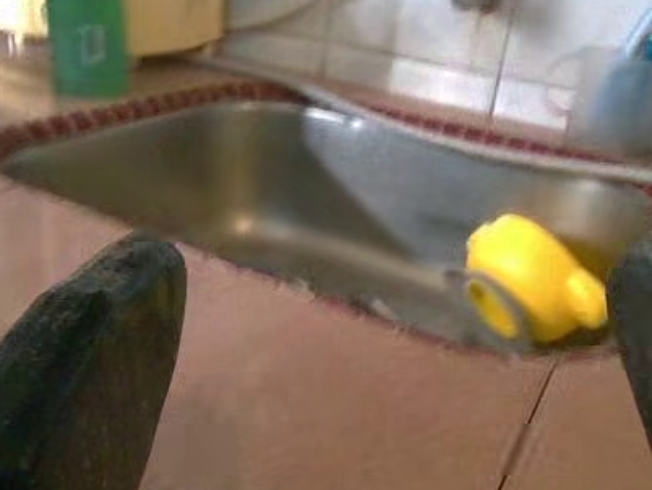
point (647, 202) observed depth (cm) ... 46.3
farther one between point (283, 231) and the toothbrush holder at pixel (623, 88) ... point (283, 231)
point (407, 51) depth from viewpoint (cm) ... 64.2
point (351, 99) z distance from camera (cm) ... 62.4
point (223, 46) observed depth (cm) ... 73.7
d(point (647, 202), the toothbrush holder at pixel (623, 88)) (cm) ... 9.8
